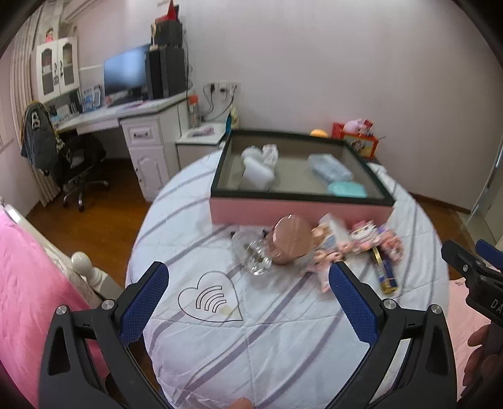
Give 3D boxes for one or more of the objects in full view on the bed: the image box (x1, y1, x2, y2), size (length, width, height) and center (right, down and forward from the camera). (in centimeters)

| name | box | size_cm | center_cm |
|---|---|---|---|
| rose gold round jar | [266, 215, 313, 265] | [4.5, 3.8, 5.5] | [4.0, 4.9, 20.7] |

